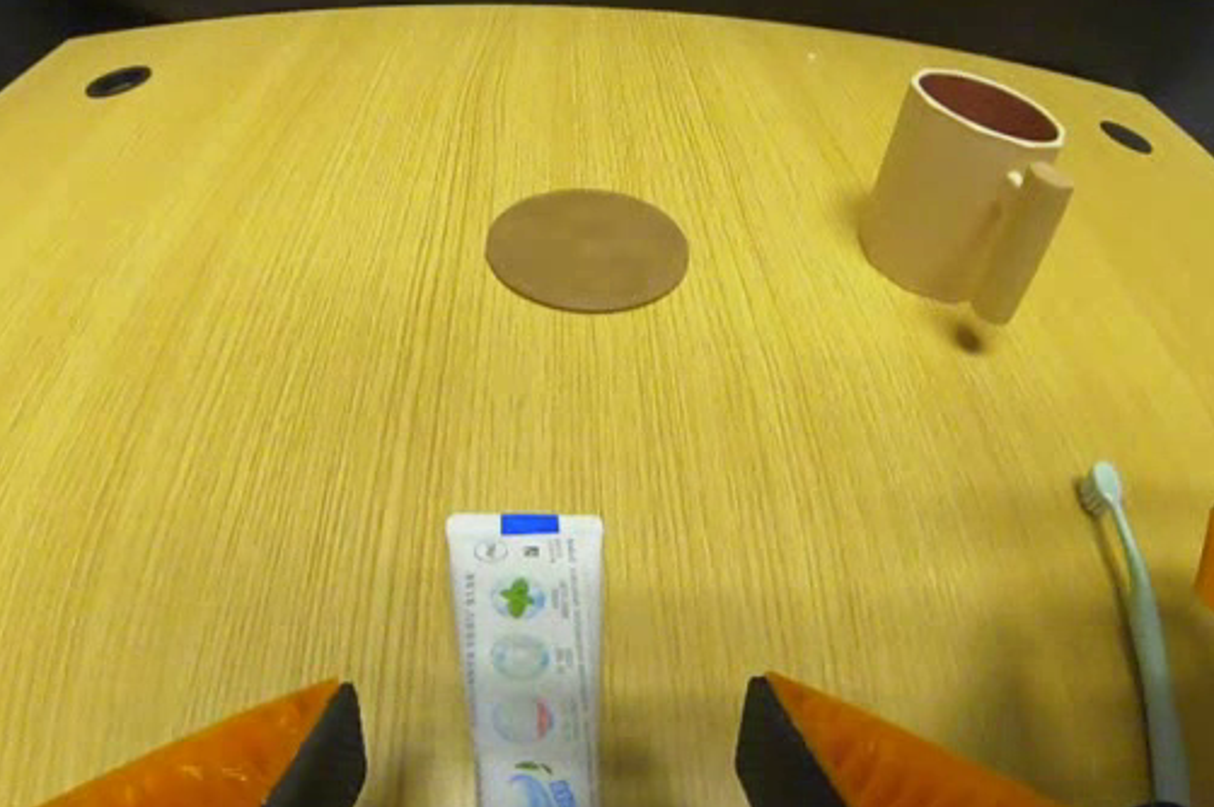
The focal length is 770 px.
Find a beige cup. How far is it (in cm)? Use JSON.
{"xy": [963, 213], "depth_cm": 28.8}
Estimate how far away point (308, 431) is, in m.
0.26
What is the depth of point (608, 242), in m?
0.34
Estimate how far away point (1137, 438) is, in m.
0.27
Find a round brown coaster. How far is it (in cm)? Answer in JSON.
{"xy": [586, 250], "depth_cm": 33.6}
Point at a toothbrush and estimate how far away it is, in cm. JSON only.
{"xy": [1103, 498], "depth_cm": 23.7}
